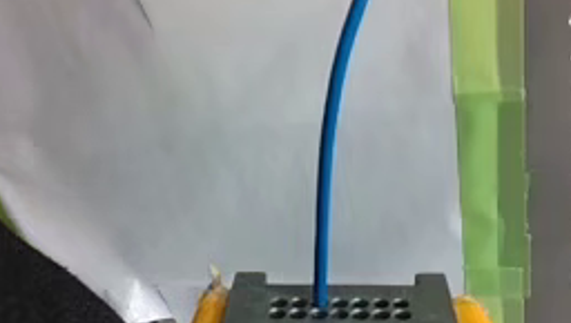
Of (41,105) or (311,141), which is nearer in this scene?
(311,141)

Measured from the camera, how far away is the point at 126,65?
1.538ft

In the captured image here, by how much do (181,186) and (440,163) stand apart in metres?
0.198

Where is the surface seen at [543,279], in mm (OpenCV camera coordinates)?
(174, 79, 440)

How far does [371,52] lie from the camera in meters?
0.408

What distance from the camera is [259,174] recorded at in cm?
48.3

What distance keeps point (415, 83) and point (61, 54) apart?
0.244 meters

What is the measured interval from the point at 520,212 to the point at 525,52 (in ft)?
0.347

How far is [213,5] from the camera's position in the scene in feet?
1.393

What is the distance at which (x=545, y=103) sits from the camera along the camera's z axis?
386mm

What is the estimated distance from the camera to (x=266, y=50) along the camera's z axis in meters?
0.430

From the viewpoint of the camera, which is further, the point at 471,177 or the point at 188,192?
the point at 188,192

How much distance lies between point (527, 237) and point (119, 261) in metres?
0.338

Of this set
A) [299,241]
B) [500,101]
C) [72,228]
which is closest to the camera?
[500,101]

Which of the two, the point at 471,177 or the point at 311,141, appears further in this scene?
the point at 311,141

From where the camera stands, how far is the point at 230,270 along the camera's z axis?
546 mm

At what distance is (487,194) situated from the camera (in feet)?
1.391

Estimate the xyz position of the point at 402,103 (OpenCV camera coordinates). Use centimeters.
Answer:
(7.3, -3.6, 41.6)

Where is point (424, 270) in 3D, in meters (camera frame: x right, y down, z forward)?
(0.099, 0.078, 0.469)

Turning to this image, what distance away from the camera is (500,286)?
452 mm

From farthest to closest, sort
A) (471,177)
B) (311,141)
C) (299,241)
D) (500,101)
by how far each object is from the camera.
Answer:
(299,241) → (311,141) → (471,177) → (500,101)

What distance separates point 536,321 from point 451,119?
0.540 ft

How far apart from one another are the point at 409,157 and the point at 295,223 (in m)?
0.106
